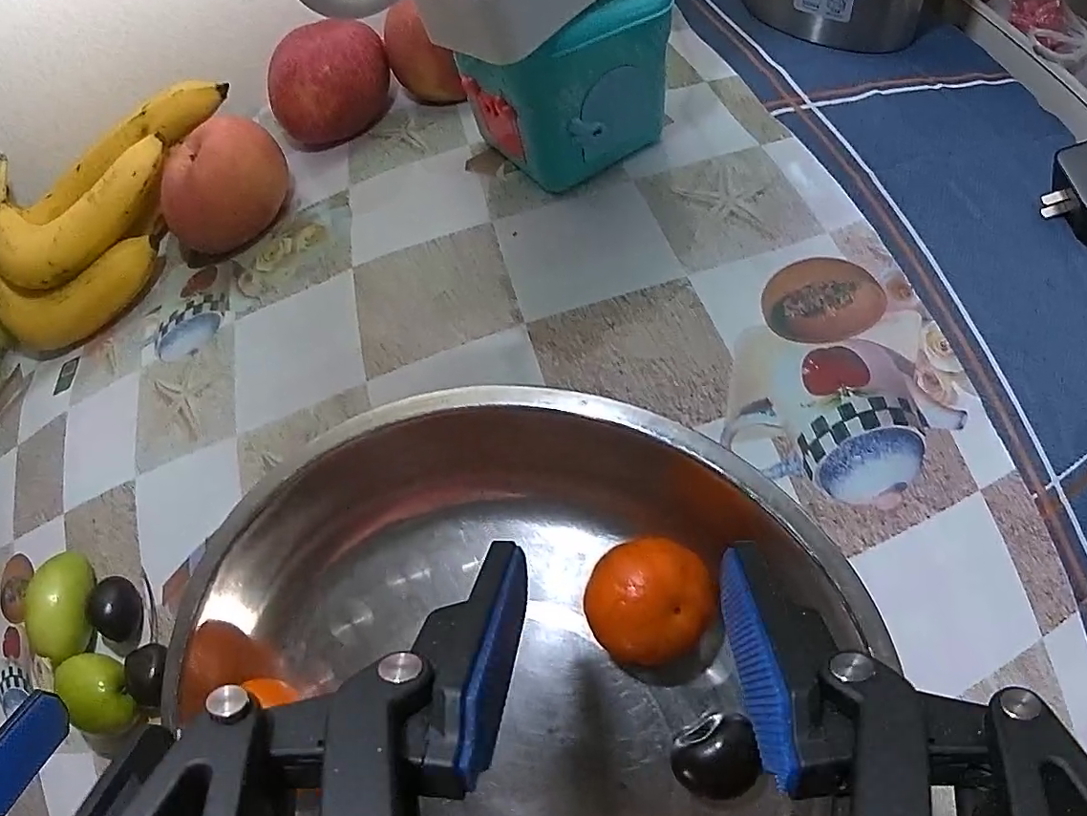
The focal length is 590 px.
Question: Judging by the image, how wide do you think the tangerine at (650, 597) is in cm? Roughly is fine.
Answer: 4

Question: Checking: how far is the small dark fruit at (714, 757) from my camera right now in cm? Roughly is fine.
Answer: 14

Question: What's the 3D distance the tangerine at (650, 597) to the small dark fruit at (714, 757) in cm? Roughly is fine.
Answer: 5

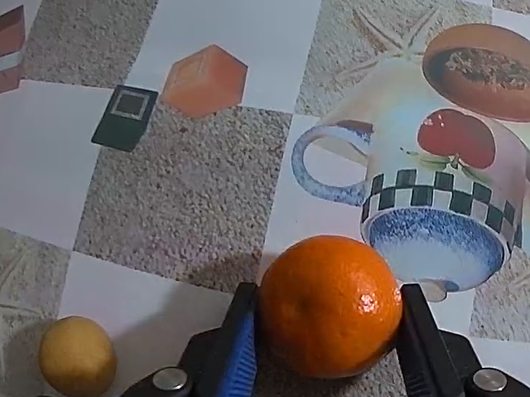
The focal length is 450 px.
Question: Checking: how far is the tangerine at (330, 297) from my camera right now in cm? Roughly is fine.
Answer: 10

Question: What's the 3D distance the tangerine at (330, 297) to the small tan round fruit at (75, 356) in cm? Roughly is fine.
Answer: 8

